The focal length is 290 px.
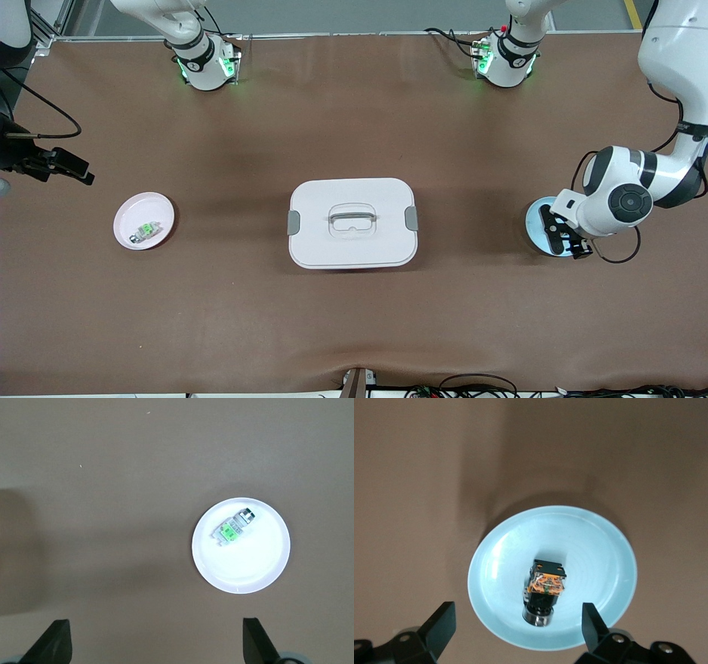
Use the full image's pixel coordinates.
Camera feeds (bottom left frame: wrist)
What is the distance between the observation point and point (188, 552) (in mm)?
579

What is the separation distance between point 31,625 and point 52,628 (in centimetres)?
55.6

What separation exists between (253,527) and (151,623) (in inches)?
11.11

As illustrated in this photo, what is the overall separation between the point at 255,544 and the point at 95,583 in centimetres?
32.9

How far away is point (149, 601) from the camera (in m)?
0.596

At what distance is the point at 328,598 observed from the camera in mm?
579

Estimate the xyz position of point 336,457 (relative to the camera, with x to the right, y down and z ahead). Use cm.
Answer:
(30.0, -13.9, 54.2)

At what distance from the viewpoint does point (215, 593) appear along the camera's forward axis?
588 mm

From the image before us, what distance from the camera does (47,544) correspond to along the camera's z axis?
590mm

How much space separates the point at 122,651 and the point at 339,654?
0.439m

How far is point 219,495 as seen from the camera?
1.843 feet

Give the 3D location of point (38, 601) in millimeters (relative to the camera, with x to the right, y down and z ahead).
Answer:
(-288, 146, 608)

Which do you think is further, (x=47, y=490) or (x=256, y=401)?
(x=47, y=490)

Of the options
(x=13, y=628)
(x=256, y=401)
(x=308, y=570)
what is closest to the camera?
(x=256, y=401)

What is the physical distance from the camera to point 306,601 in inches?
22.91

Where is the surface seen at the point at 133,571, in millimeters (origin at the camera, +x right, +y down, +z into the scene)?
(-88, 80, 590)

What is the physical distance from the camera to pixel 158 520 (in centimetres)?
57.4

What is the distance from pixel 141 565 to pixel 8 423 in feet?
1.260

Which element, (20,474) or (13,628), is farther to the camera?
(13,628)

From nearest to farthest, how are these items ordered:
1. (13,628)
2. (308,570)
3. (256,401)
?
1. (256,401)
2. (308,570)
3. (13,628)

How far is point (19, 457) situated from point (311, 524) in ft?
1.927

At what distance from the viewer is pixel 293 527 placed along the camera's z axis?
56.3cm

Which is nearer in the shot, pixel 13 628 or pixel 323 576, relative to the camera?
pixel 323 576
